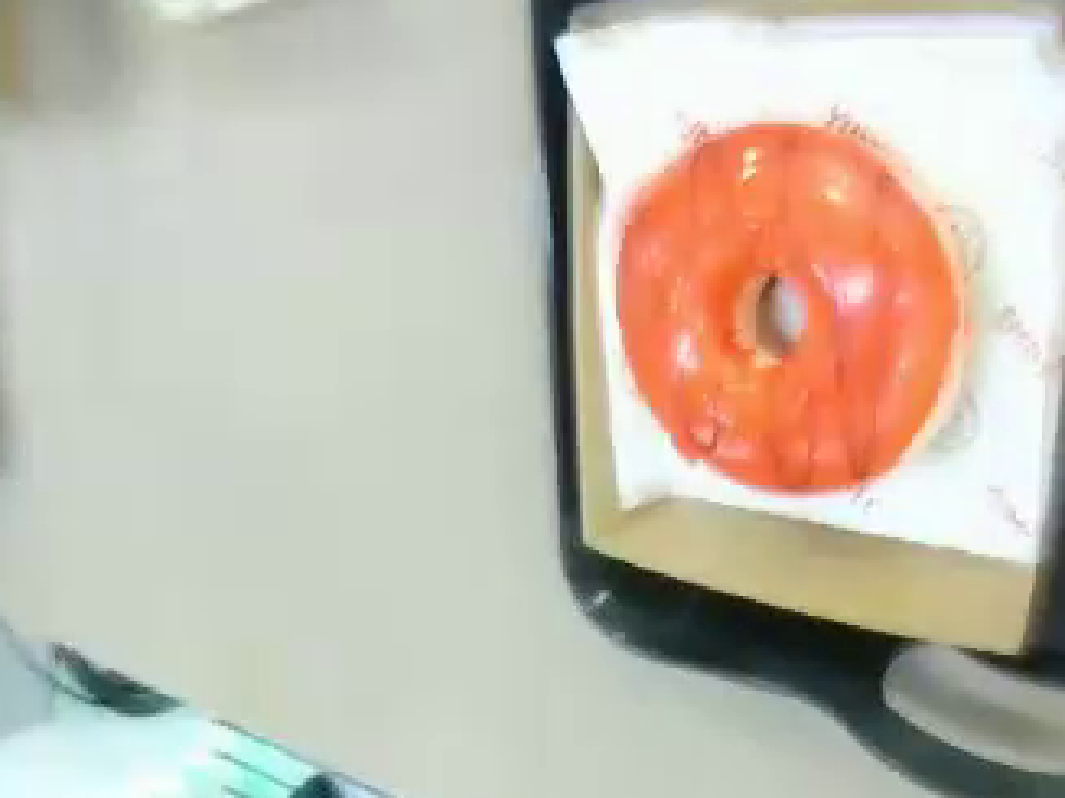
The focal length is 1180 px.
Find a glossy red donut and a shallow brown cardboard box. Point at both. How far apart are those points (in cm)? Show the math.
Glossy red donut: pixel (789, 278), depth ≈ 26.6 cm
Shallow brown cardboard box: pixel (877, 584), depth ≈ 27.9 cm
Difference across the image ≈ 7.5 cm
Depth difference = 27.9 − 26.6 = 1.3 cm
Total distance = √(difference across the image² + depth difference²) = √(7.5² + 1.3²) = 7.6 cm
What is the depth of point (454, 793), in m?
0.459
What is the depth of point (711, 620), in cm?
33.0
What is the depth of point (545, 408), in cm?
37.2
